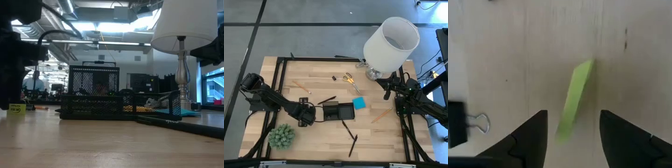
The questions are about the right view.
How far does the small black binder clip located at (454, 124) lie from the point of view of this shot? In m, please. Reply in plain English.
Somewhere near 0.142 m.
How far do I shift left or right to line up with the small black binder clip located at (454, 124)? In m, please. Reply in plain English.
0.082 m left or so.
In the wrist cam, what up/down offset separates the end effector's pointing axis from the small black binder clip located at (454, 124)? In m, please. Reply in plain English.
The small black binder clip located at (454, 124) is 0.020 m down.
